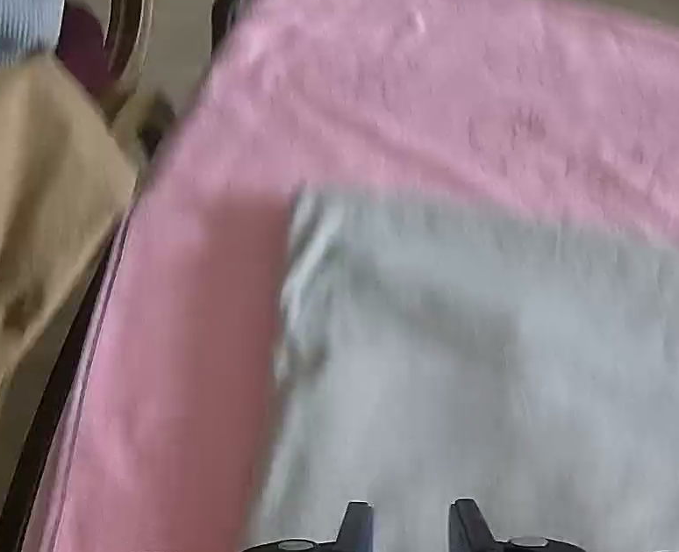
The spot at pixel column 436, row 53 vs the spot at pixel column 528, row 261, which is nearer the lens?

The spot at pixel column 528, row 261

The spot at pixel column 15, row 376 vs the pink cloth at column 496, row 95, which is nearer the lens?

The spot at pixel column 15, row 376

The spot at pixel column 432, row 228 vs the spot at pixel column 508, row 89, which is nearer the lens?

The spot at pixel column 432, row 228

Please tell me the depth of the spot at pixel column 111, row 75 as seen from the camera. Answer in millimeters.

346 millimetres

